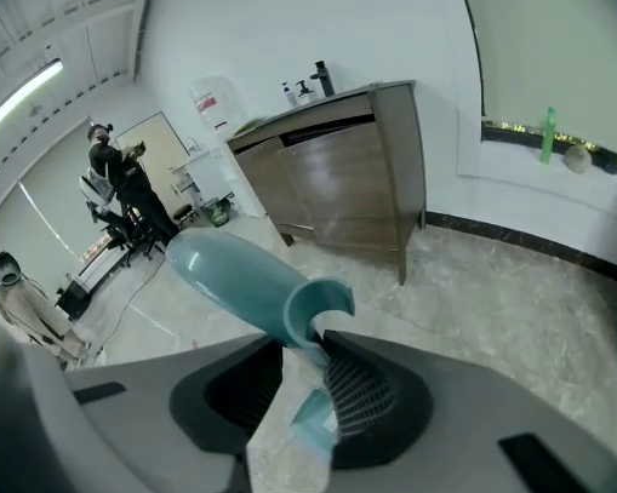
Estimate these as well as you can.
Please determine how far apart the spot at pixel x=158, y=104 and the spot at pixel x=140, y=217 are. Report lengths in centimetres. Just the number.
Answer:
202.2
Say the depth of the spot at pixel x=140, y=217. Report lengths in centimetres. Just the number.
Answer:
187.8
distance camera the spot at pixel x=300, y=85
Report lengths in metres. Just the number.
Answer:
0.819
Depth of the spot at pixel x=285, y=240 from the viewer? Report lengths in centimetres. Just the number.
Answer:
124.3
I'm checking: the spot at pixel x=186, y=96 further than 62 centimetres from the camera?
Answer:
yep
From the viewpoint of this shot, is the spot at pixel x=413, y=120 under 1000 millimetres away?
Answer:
yep
